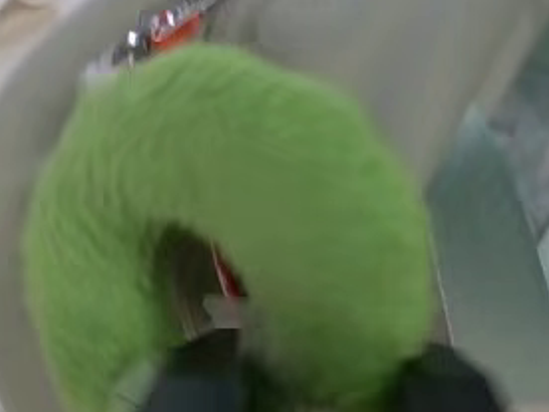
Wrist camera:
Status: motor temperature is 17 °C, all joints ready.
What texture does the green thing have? Soft and fuzzy
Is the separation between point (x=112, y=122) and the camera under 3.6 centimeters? no
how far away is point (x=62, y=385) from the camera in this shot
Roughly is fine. 9 centimeters
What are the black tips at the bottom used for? Gripping objects
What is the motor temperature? 17 °C
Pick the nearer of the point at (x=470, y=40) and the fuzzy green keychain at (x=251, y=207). the fuzzy green keychain
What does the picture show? A blurry close-up of a fuzzy, curved green object with shiny metal and orange-red parts at its top, against a greyish background, with dark gripper tips at the bottom edge.
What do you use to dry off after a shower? A towel
